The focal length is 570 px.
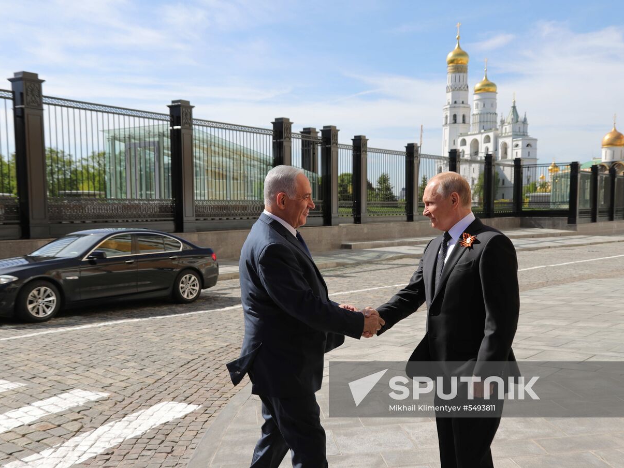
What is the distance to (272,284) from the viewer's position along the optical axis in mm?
2572

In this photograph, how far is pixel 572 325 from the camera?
24.5 feet

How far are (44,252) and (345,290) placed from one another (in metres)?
5.49

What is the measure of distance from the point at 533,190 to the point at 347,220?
1880cm

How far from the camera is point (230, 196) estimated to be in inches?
708

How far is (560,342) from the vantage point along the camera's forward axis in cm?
642

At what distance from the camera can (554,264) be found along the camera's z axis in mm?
16597

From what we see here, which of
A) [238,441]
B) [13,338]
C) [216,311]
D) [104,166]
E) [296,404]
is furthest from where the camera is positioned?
[104,166]

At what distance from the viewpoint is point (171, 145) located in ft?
54.0

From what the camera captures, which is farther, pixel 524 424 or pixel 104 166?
pixel 104 166

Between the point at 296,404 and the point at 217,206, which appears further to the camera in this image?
the point at 217,206

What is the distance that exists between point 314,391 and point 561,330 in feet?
17.6

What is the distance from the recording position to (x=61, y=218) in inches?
536

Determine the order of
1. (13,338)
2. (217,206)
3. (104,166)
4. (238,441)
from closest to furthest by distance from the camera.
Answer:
(238,441), (13,338), (104,166), (217,206)

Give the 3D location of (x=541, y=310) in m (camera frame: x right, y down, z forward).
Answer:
(3.42, 1.15, 8.62)

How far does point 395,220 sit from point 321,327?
22451 mm

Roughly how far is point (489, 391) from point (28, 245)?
12.4 m

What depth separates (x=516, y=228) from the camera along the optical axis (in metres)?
33.9

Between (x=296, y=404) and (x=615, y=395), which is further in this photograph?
(x=615, y=395)

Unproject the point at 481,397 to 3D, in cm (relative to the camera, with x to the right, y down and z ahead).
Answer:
(72, 69, 244)

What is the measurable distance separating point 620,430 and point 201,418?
299 cm

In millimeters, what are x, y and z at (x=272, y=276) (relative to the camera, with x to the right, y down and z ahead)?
(-177, 192, 2576)

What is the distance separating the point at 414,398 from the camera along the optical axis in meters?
4.38
